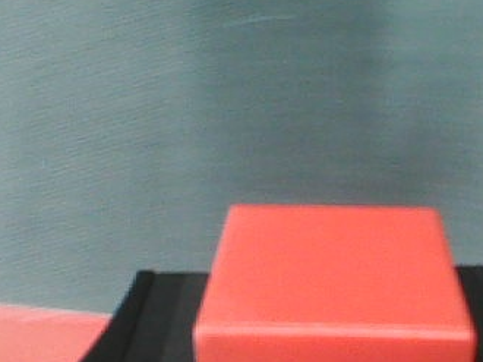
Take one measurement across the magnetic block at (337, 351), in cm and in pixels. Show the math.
True size ≈ 3.4 cm
Edge pixels: (195, 351), (474, 351)
Size in the image = 474 - 195 = 279 px
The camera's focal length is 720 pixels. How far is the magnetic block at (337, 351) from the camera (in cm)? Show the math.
Depth = focal length · true size / size in the image = 720 · 3.4 / 279 = 8.8 cm
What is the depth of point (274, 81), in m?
0.212
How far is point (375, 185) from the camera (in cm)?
21.3
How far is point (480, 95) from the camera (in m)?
0.213
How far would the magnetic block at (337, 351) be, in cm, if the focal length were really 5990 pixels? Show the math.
Depth = focal length · true size / size in the image = 5990 · 3.4 / 279 = 73.0 cm
